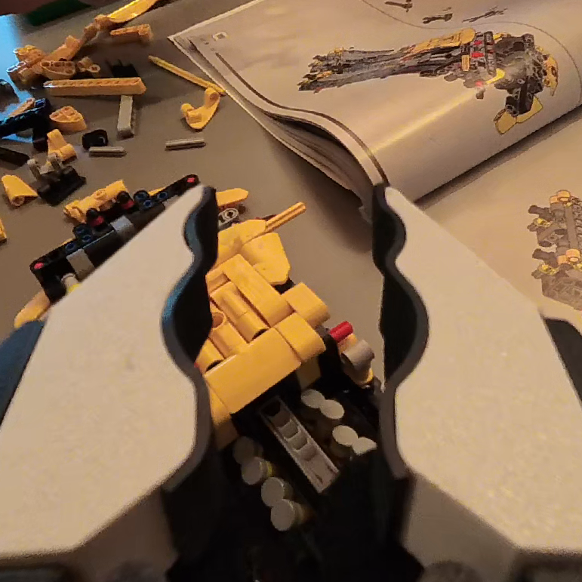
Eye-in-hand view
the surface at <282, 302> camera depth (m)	0.178
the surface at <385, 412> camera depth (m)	0.079
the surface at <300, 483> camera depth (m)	0.178
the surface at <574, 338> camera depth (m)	0.090
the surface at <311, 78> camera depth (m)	0.366
